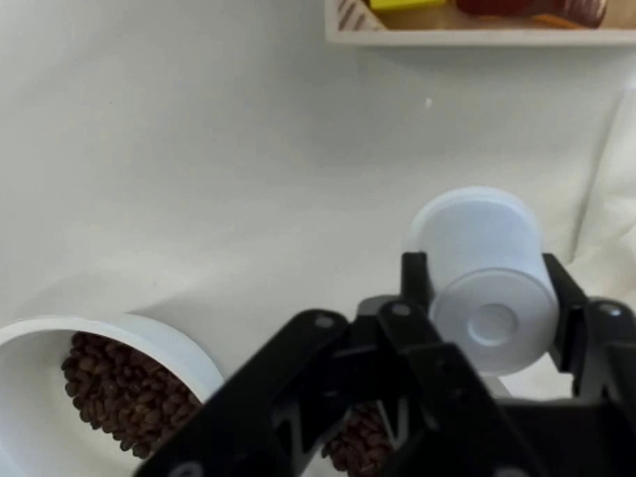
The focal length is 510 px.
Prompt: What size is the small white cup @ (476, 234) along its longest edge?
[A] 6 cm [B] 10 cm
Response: A

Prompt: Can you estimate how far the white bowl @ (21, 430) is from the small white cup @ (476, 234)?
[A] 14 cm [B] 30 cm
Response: B

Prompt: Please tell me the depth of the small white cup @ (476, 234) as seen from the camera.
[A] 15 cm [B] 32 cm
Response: A

